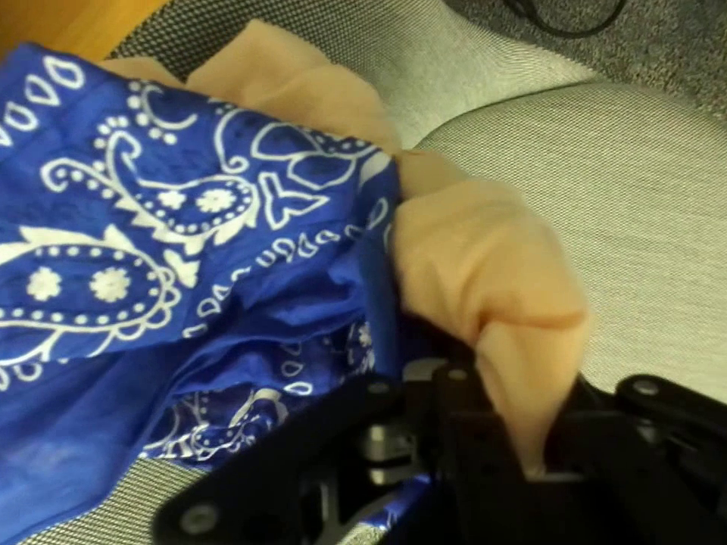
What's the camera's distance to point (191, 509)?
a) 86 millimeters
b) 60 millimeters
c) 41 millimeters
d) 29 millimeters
a) 86 millimeters
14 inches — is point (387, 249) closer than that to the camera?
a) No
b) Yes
b) Yes
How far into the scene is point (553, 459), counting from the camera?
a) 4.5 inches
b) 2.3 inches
a) 4.5 inches
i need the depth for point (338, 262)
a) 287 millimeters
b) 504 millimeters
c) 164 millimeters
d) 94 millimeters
c) 164 millimeters
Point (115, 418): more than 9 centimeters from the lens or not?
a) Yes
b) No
a) Yes
